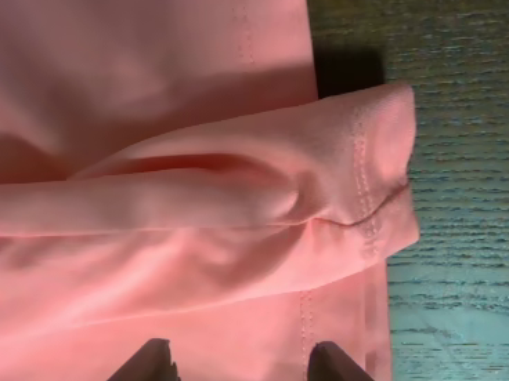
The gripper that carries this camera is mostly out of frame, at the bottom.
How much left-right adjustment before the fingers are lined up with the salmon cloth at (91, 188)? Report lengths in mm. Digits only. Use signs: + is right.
-41
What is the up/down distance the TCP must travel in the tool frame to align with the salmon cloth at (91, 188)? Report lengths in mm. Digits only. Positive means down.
-22
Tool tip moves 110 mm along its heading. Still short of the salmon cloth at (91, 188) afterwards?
No
